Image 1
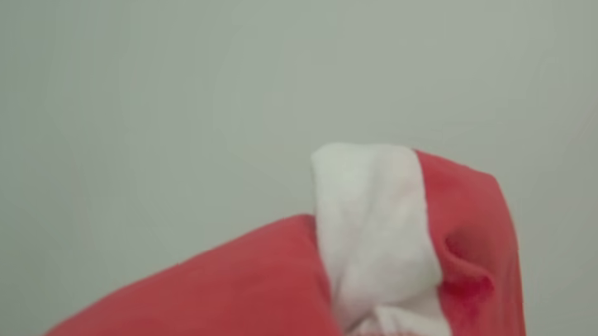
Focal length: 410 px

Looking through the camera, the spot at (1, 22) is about 648 mm away.
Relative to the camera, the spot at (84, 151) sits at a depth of 621 mm.
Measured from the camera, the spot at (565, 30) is 526 mm away.
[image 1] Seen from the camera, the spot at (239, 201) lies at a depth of 585 mm.
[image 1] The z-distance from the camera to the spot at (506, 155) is 531 mm.
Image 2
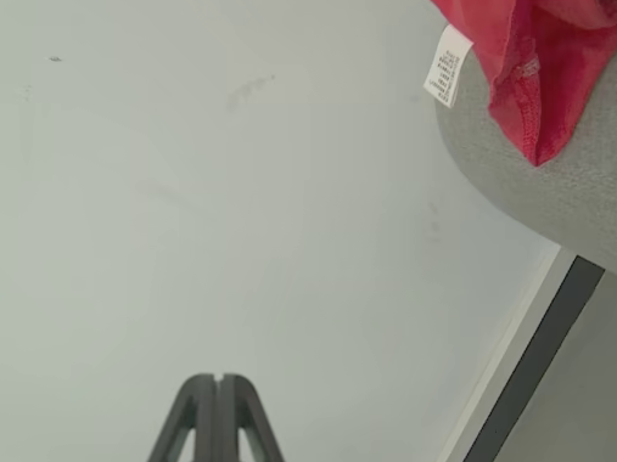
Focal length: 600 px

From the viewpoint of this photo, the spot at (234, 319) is 621 mm away.
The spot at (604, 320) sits 688 mm from the camera.
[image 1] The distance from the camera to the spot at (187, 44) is 606 mm.
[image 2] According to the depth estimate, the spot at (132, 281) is 586 mm from the camera.
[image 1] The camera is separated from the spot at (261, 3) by 592 mm.
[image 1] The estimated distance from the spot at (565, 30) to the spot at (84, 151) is 703 mm.
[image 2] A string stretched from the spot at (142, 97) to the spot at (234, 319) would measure 235 mm.
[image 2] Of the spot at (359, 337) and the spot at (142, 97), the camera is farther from the spot at (359, 337).
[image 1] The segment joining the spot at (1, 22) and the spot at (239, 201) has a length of 453 mm.
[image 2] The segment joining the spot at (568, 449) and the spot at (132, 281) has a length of 516 mm.
